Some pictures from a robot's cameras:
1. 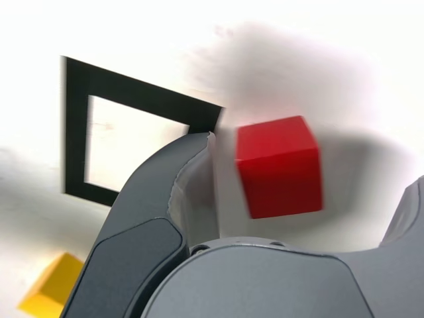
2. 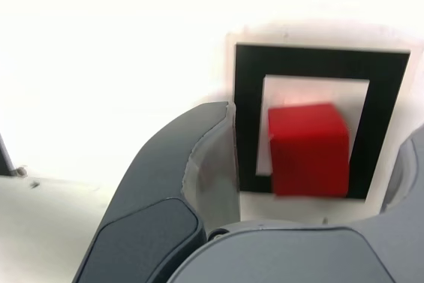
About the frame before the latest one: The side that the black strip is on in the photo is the left.
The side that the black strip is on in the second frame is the right.
